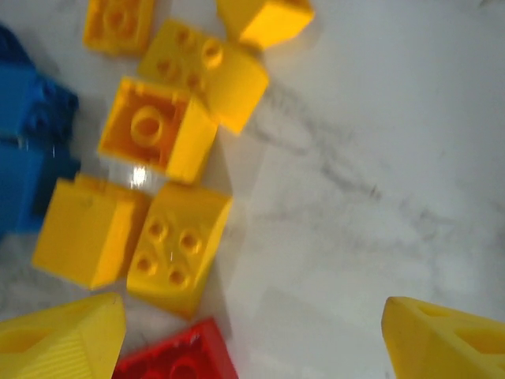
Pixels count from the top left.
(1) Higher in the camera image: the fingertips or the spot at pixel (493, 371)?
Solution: The fingertips are higher in the camera image.
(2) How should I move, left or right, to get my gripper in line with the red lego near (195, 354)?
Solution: Left, that's it.
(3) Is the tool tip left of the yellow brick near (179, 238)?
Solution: Nope.
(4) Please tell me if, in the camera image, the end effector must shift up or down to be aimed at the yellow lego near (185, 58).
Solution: Shift up, then it points at the yellow lego near (185, 58).
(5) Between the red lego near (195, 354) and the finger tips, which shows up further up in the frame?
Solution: The finger tips are further up in the frame.
